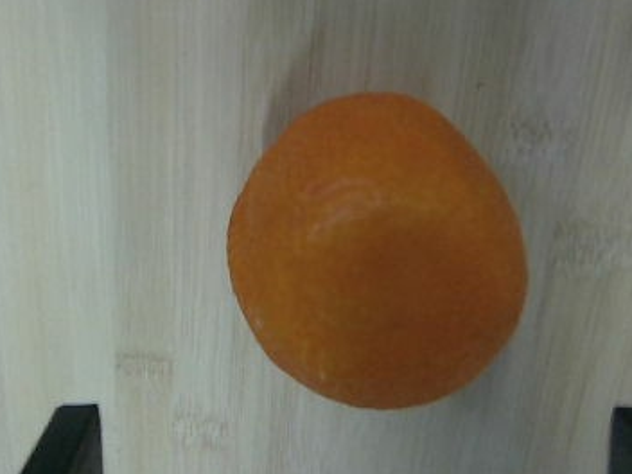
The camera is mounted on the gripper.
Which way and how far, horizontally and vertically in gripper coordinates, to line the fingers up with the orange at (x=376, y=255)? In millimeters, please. 8 millimeters right, 28 millimeters up
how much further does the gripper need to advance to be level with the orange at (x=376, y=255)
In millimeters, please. 27 millimeters
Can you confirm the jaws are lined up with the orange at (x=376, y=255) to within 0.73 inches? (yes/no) No
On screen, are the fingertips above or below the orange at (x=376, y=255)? Below
